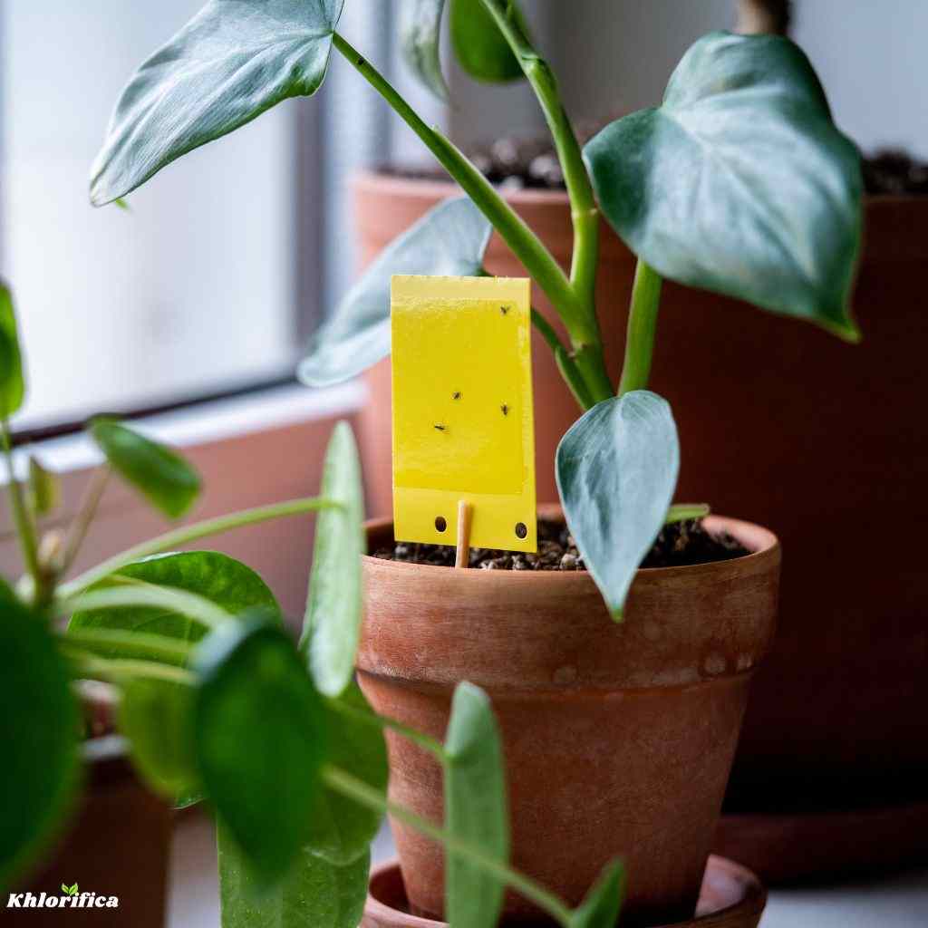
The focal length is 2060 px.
Q: Width of the yellow sticky trap please.
A: 26 mm B: 43 mm
A: B: 43 mm
Q: Compute the real length of the yellow sticky trap.
A: 84 mm B: 25 mm C: 46 mm
A: A: 84 mm
Q: Width across the heart-shaped leaf at (x=739, y=180), please.
A: 130 mm B: 52 mm C: 82 mm
A: C: 82 mm
Q: How much jaw opening does the wooden stake require? (in mm)
A: 4 mm
